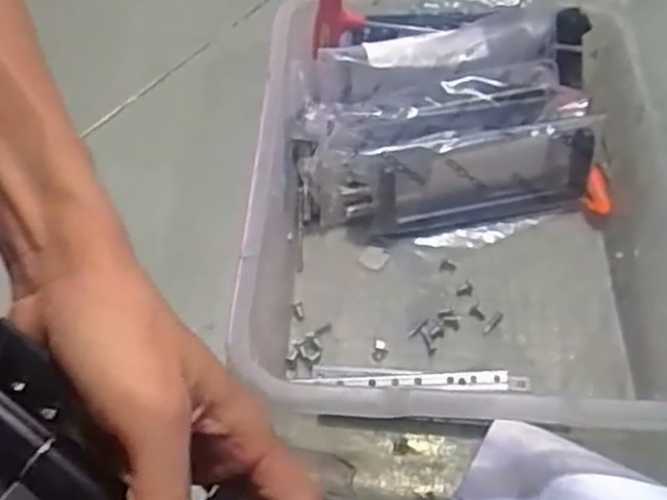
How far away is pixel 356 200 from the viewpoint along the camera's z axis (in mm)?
528

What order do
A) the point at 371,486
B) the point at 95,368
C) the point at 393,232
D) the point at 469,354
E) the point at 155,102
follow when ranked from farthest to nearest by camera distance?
the point at 155,102, the point at 393,232, the point at 469,354, the point at 371,486, the point at 95,368

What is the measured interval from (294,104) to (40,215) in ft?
0.997

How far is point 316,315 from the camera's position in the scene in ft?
1.594

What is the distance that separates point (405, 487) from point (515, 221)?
0.673ft

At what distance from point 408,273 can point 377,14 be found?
0.206 m

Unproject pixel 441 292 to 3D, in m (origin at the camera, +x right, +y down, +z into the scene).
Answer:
(0.073, 0.029, 0.500)

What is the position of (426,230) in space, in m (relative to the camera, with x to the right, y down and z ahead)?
(0.065, -0.014, 0.521)

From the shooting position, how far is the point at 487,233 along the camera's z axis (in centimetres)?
52.1

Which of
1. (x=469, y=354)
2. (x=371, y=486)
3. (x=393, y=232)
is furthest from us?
(x=393, y=232)

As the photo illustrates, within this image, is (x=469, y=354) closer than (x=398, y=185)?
Yes

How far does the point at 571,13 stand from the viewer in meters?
0.546

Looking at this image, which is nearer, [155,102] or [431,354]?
[431,354]

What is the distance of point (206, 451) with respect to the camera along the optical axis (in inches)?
10.66

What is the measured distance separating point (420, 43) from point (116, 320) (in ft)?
1.180

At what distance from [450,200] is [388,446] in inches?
7.09

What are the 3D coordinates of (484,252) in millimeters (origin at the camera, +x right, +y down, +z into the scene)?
(105, 2, 514)

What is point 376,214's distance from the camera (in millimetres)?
526

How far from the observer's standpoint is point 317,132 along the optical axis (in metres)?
0.534

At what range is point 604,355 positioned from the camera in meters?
0.467

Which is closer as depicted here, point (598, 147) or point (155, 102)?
point (598, 147)

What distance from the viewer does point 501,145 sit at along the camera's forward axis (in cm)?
50.2

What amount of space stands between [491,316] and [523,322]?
0.81 inches
